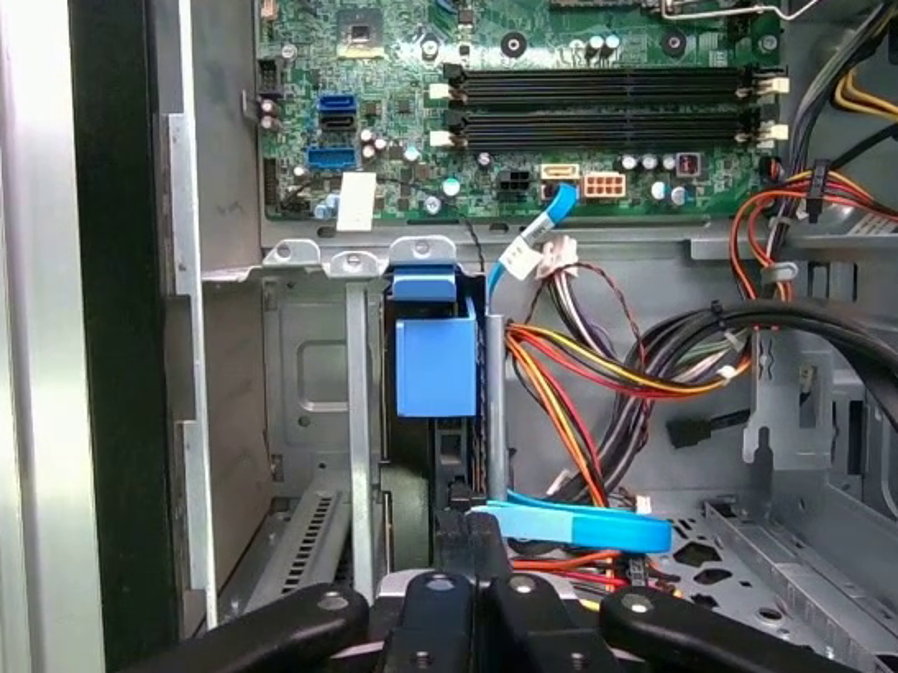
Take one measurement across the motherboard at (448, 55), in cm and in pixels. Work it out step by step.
True size ≈ 24.4 cm
Edges: (258, 55), (778, 55)
Apparent size = 778 - 258 = 520 px
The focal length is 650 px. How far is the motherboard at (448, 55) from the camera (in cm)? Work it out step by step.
Distance from the camera = focal length × true size / apparent size = 650 × 24.4 / 520 = 30.5 cm
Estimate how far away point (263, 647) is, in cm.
9.1
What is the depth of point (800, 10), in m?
0.282
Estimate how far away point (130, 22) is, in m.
0.151
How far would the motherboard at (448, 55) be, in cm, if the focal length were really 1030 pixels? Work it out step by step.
Distance from the camera = focal length × true size / apparent size = 1030 × 24.4 / 520 = 48.3 cm
